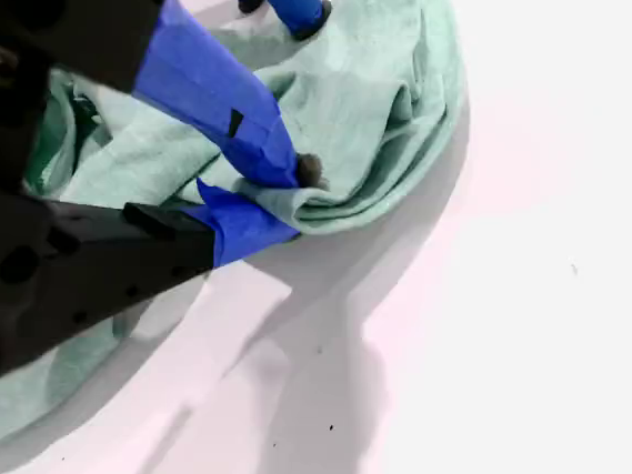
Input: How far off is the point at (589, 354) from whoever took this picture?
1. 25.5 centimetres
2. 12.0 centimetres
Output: 2. 12.0 centimetres
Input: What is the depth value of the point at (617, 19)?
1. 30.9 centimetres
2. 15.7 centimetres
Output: 2. 15.7 centimetres
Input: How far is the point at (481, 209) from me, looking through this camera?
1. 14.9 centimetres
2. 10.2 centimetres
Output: 1. 14.9 centimetres
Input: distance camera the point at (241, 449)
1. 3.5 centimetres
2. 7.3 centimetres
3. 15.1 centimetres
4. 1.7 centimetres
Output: 3. 15.1 centimetres
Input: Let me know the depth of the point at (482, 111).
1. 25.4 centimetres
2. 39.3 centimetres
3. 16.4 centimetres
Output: 3. 16.4 centimetres
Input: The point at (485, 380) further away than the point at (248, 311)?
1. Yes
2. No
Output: 2. No
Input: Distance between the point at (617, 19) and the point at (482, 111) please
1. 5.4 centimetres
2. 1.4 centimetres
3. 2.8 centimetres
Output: 1. 5.4 centimetres
